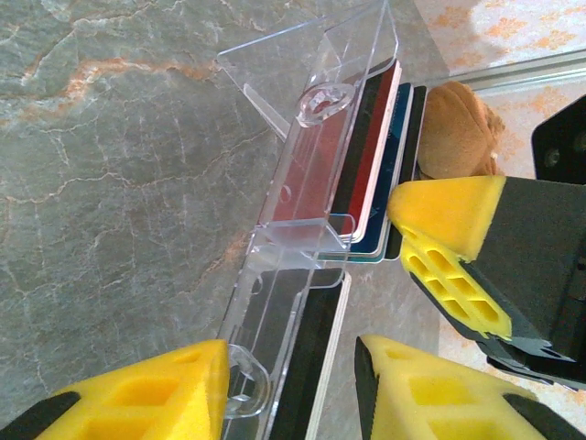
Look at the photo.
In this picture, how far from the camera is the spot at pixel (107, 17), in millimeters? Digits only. 149
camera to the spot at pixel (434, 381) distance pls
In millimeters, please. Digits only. 70
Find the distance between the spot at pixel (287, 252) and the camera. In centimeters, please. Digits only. 11.8
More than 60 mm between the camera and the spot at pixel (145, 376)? yes
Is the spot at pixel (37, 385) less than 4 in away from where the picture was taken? no
